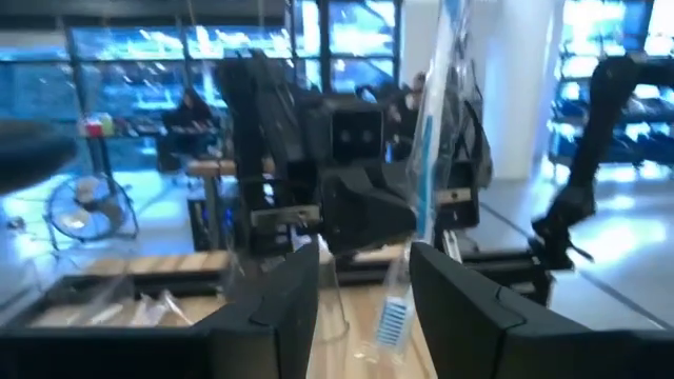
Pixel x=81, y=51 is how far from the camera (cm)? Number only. 348.5
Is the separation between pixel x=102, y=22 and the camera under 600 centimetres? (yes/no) yes
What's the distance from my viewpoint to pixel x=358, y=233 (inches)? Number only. 8.8
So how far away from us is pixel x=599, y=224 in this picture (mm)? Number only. 2988
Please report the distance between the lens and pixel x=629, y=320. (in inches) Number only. 69.3
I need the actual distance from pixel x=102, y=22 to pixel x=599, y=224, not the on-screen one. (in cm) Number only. 515.3
